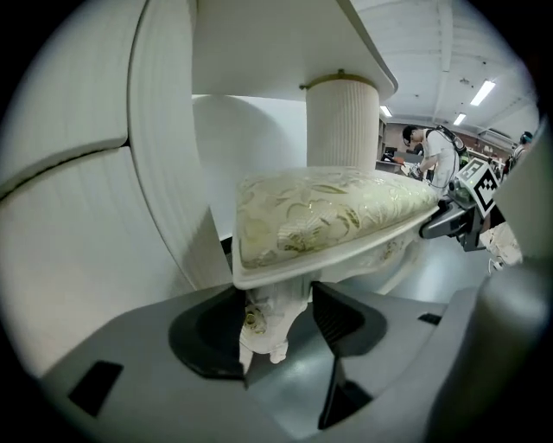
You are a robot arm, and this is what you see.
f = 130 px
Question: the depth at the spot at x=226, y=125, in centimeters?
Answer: Its depth is about 45.6 centimeters.

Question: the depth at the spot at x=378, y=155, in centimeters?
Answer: Its depth is about 138.6 centimeters.

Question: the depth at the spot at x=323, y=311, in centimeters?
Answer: Its depth is about 7.4 centimeters.

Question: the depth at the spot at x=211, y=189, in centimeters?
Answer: Its depth is about 51.5 centimeters.

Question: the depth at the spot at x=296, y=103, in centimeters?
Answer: Its depth is about 60.0 centimeters.

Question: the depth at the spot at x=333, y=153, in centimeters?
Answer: Its depth is about 38.0 centimeters.

